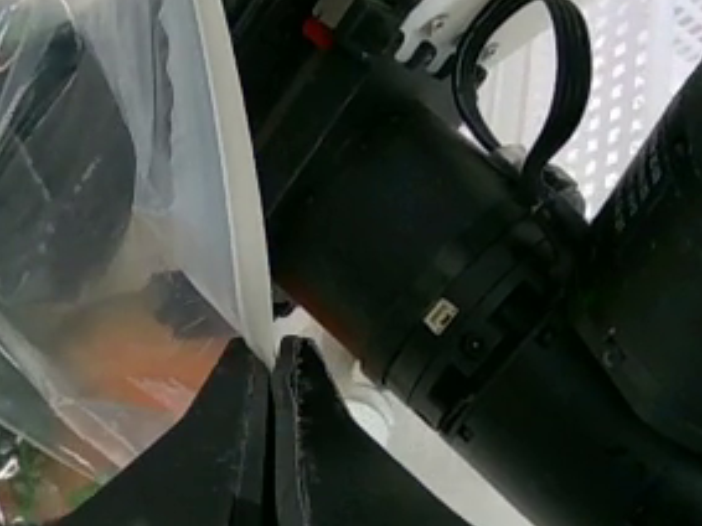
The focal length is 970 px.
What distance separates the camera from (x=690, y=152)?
14.8 cm

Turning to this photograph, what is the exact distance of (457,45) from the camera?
216 millimetres

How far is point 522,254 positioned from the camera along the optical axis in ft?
0.649

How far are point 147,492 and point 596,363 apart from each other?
12.0cm

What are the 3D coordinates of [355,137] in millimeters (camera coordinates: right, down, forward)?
(1, -27, 208)

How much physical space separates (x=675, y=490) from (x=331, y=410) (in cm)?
9.8

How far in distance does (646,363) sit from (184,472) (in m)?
0.099

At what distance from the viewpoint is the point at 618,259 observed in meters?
0.169

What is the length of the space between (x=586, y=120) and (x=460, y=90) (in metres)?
0.223

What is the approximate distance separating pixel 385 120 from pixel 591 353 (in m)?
0.066

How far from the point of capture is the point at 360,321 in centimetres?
20.8

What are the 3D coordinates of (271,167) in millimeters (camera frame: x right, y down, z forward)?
(-17, -20, 204)

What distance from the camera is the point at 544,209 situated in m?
0.204

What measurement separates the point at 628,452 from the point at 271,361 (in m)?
0.085

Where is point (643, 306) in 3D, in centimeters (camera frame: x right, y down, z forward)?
(4.7, 0.7, 16.3)

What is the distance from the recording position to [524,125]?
487mm

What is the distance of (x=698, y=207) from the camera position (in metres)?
0.147

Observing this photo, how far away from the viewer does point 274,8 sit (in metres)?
0.189
